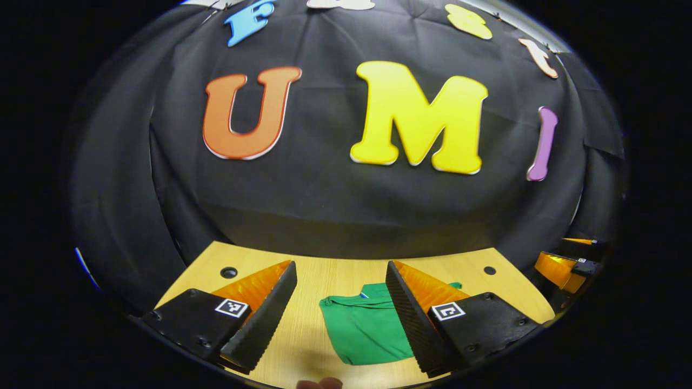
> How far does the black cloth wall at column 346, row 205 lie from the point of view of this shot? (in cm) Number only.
38.0
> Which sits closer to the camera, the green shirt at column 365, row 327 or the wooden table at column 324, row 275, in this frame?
green shirt
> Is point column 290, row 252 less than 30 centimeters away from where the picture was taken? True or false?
False.
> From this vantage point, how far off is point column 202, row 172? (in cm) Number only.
33.7
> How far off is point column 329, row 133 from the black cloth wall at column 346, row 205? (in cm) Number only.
18.0
